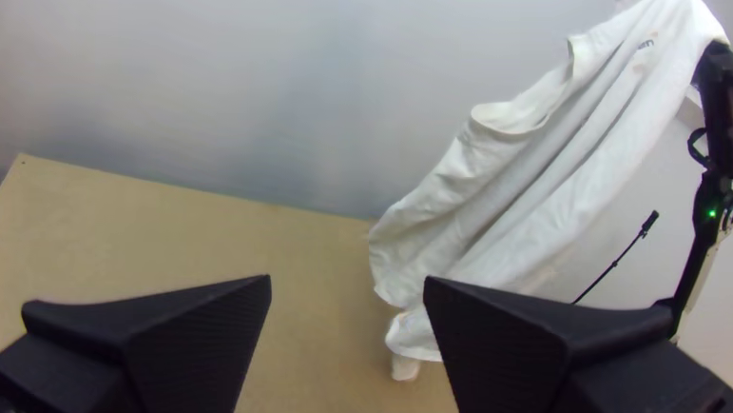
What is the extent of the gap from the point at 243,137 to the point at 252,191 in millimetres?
168

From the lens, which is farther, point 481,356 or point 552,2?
point 552,2

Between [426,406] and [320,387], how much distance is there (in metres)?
0.209

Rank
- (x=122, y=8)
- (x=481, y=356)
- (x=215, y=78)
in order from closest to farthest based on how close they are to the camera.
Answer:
(x=481, y=356) < (x=122, y=8) < (x=215, y=78)

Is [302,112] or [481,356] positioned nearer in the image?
[481,356]

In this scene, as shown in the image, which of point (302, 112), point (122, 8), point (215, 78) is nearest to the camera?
point (122, 8)

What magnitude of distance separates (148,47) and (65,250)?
41.7 centimetres

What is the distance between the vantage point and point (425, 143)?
97.0cm

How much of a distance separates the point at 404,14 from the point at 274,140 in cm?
43.6

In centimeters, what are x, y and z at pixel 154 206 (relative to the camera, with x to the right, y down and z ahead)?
(-38.8, 0.1, 51.3)

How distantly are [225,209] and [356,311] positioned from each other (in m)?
0.332

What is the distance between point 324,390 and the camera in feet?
1.443

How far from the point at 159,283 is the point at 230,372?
44.5 cm

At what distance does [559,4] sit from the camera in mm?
787

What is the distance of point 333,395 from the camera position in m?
0.440

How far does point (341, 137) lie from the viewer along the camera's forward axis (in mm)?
839

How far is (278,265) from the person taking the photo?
1.953 feet

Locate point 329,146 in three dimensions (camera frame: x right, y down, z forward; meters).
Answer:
(-0.096, -0.157, 0.840)

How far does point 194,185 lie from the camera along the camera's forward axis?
0.744 meters

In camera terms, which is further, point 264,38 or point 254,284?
point 264,38

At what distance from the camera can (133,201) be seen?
1.601 feet

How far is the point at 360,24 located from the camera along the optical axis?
648 millimetres

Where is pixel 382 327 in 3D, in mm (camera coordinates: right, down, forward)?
(34, 239, 617)
